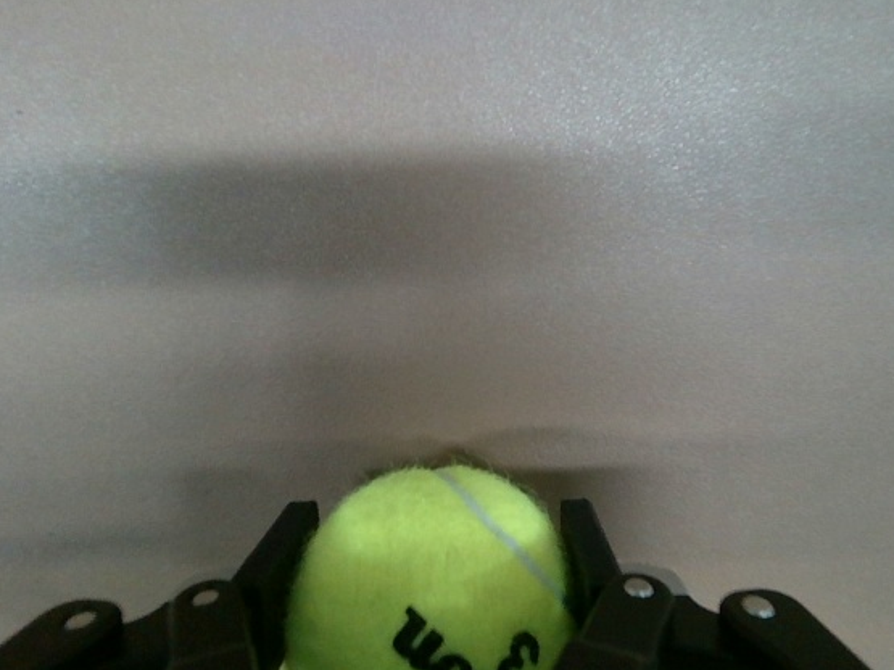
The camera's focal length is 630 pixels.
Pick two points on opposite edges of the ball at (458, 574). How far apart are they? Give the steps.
Actual size ≈ 5.7 cm
Endpoints: (292, 574), (569, 574)
Size in the image = 569 - 292 = 277 px
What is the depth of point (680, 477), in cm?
16.2
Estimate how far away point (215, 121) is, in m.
0.145
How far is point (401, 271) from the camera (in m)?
0.152
